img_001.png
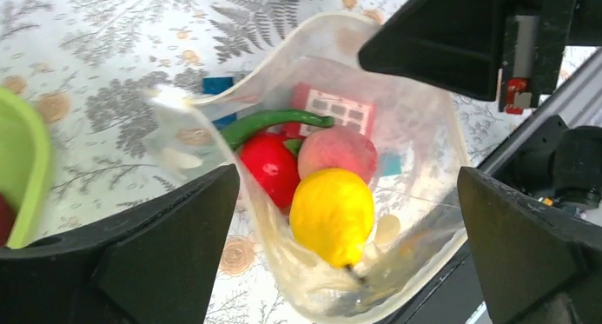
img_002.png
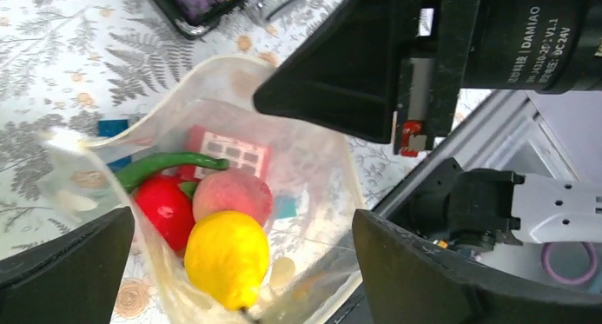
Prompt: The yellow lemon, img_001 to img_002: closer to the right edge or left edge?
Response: Left edge

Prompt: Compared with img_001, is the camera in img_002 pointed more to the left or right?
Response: Right

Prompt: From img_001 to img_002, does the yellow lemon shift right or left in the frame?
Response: Left

